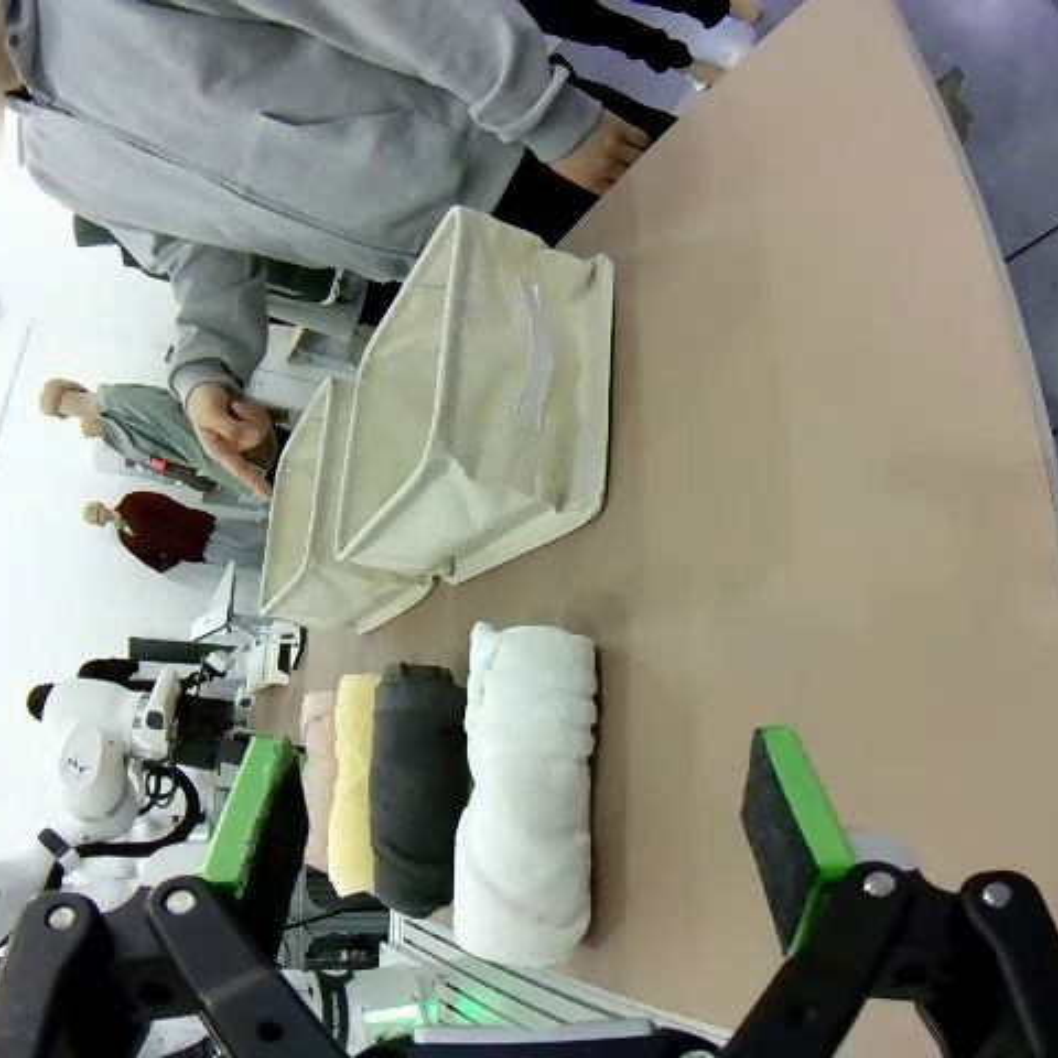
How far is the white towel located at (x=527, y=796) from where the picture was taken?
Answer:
46.1 cm
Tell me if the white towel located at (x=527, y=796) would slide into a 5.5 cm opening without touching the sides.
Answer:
no
